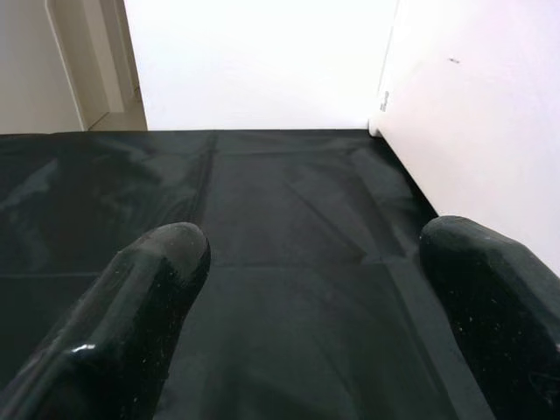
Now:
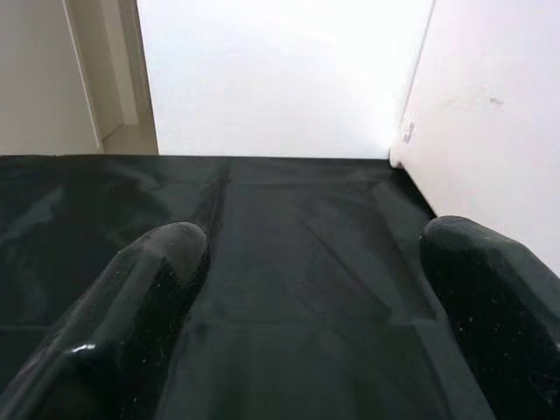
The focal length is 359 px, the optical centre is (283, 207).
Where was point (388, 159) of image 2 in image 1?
[367, 129]
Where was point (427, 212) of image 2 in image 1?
[403, 173]
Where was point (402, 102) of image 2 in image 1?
[378, 73]
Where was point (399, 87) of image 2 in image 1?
[374, 59]
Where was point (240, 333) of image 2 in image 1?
[229, 274]
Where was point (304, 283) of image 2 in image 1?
[288, 234]
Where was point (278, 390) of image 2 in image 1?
[265, 315]
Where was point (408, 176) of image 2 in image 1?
[386, 143]
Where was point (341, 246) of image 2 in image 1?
[322, 203]
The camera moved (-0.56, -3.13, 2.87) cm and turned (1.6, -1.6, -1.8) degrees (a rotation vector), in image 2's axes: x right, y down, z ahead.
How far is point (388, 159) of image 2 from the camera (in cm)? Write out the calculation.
In image 1: (367, 129)
Lens distortion: small
With the camera's turn undone = (367, 129) rotated by (-1.6, 1.6, 1.8) degrees = (379, 142)
Shift in y = 142 - 159 = -17 px
Pixels from centre = 142 - 207 = -65 px
Depth = (focal length · move down - pixels from centre · move ahead) / shift = (359 · (-3.13) - (-65) · 2.87) / (-17) = (-1123.67 - (-186.55)) / (-17) = -937.12 / (-17) = 55.1 cm
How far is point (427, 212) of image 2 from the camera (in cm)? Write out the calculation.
In image 1: (403, 173)
Lens distortion: small
With the camera's turn undone = (403, 173) rotated by (-1.6, 1.6, 1.8) degrees = (415, 187)
Shift in y = 187 - 212 = -25 px
Pixels from centre = 187 - 207 = -20 px
Depth = (focal length · move down - pixels from centre · move ahead) / shift = (359 · (-3.13) - (-20) · 2.87) / (-25) = (-1123.67 - (-57.4)) / (-25) = -1066.27 / (-25) = 42.7 cm
